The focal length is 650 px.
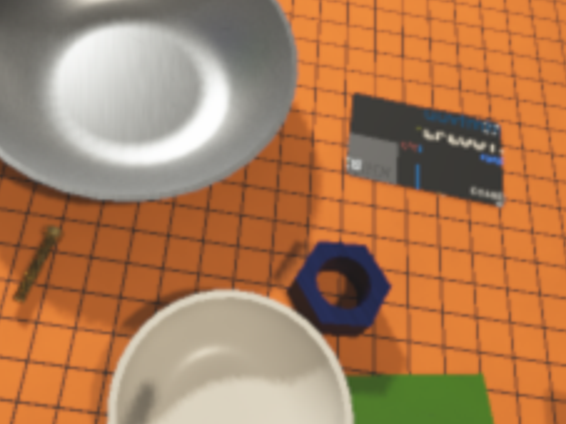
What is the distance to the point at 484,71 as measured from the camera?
0.40 meters

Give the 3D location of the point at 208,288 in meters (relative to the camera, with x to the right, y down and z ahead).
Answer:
(-0.036, 0.035, 0.304)

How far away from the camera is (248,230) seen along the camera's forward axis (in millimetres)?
321

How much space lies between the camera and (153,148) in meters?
0.32

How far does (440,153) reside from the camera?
14.34 inches

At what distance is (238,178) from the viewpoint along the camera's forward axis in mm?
332

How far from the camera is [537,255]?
0.35 m

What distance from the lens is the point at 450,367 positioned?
0.31m

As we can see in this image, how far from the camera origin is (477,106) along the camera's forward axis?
1.263ft

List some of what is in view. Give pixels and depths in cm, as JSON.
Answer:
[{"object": "bolt", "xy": [38, 263], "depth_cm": 28.4}, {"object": "nut", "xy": [355, 273], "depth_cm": 31.2}, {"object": "card", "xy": [425, 150], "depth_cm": 36.3}, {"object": "bowl", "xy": [230, 420], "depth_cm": 27.8}]
